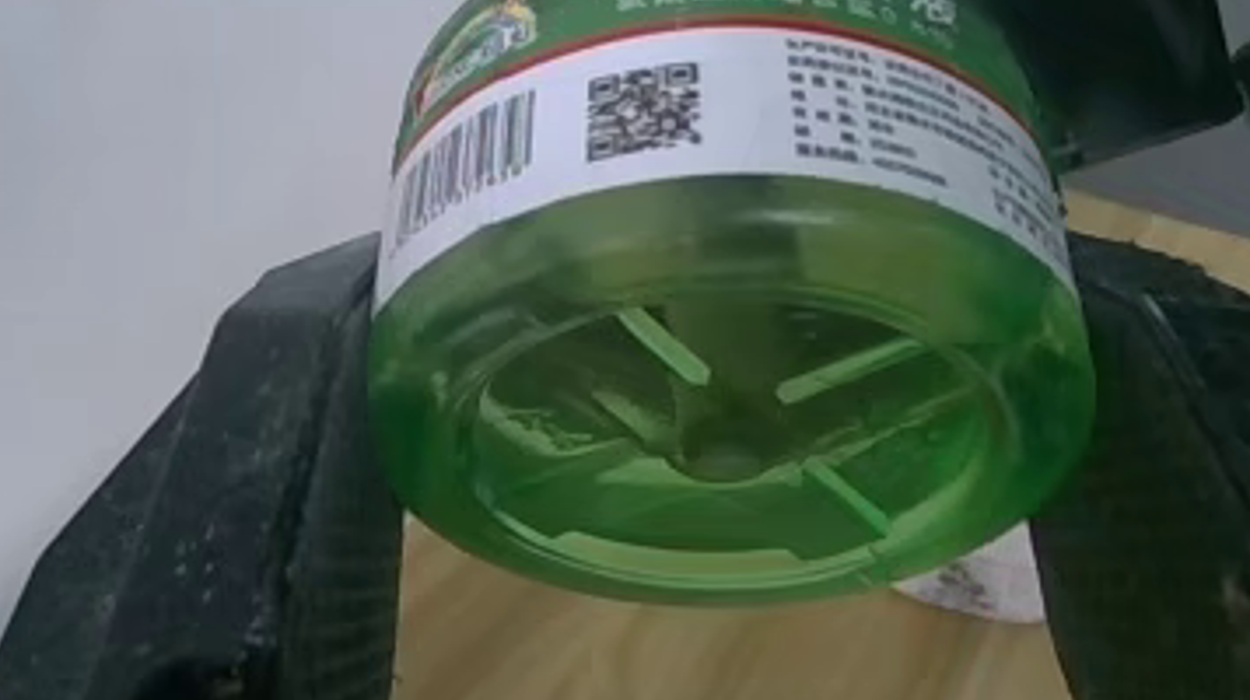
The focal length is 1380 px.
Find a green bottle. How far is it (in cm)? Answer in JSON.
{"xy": [635, 306], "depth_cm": 6.9}
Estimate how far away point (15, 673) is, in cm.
6.0
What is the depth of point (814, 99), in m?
0.068
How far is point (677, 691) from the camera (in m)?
0.302
